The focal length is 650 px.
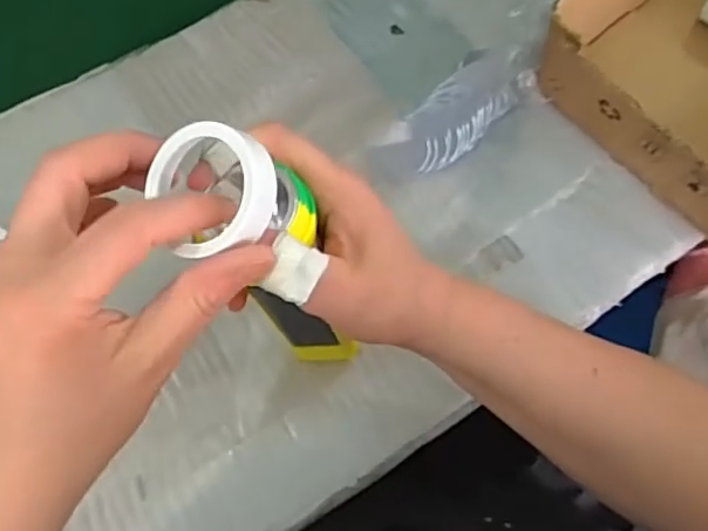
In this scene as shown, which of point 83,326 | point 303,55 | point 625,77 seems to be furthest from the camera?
point 625,77

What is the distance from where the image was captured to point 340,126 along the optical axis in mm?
467

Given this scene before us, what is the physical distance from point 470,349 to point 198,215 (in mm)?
148

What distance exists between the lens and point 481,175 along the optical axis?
17.78 inches

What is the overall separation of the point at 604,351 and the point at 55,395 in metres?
0.247

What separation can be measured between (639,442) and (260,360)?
8.15 inches

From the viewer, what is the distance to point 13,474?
22.9 centimetres

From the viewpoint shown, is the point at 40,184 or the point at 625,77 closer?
the point at 40,184

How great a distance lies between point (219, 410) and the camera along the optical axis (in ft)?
1.305

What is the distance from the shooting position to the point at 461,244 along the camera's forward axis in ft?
1.429

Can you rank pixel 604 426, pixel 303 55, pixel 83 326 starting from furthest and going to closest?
pixel 303 55 → pixel 604 426 → pixel 83 326

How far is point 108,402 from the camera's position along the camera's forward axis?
0.234 m

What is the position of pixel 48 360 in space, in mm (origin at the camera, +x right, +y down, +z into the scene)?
(-103, 32, 214)

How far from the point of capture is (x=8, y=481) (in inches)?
9.00

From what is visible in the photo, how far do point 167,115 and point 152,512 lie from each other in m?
0.261

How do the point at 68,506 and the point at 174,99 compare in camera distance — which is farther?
the point at 174,99

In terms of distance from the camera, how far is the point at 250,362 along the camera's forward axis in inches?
16.10

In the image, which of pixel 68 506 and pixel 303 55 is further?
pixel 303 55

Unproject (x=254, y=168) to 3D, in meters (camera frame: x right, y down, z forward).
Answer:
(-0.037, -0.036, 0.235)

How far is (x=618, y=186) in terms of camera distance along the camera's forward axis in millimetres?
452

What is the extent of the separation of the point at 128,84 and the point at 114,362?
297 mm

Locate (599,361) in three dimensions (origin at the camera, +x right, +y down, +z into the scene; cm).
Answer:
(11.4, 4.4, 33.0)

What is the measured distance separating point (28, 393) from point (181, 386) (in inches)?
7.37
